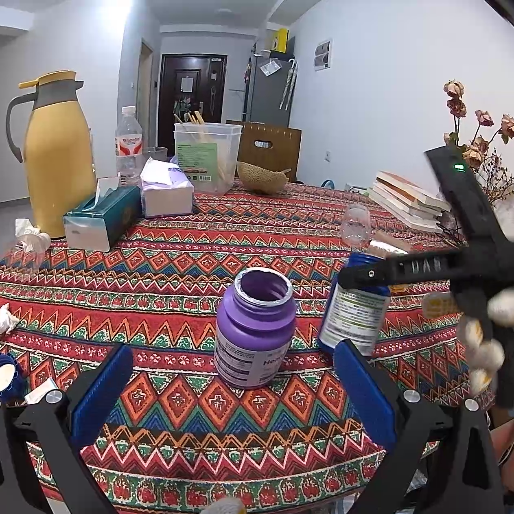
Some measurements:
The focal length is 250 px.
> If the yellow jug were slid sideways to the nearer side edge of the photo, which edge would it reach, right or left?
A) left B) right
A
> Rotate this picture by 180°. Which side is the purple bottle at <255, 315> on relative to the yellow jug, right or left?
A) right B) left
B
> Does the yellow jug fall short of being as far from the camera as the purple bottle at <255, 315>?
A) yes B) no
B
